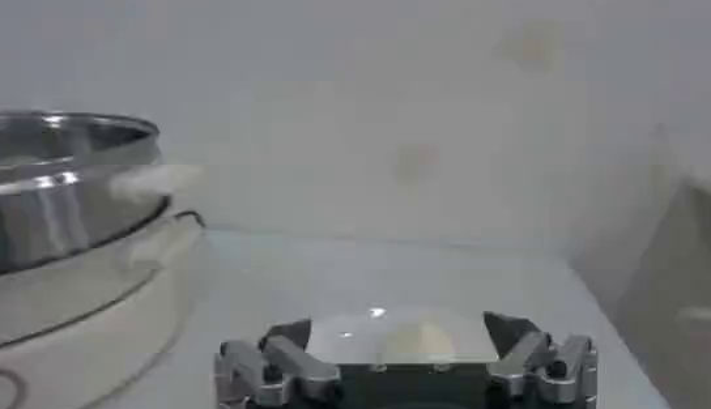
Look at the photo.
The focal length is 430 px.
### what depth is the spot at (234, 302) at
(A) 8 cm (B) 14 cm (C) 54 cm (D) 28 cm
C

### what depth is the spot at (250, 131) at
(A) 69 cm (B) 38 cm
A

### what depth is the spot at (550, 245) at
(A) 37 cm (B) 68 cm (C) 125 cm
B

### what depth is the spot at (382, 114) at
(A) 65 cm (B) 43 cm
A

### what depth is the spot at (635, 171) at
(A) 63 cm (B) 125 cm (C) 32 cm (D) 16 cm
A

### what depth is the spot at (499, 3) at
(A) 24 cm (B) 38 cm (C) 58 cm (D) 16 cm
C

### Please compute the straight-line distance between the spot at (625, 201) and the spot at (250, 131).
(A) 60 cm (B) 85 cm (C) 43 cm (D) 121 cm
A

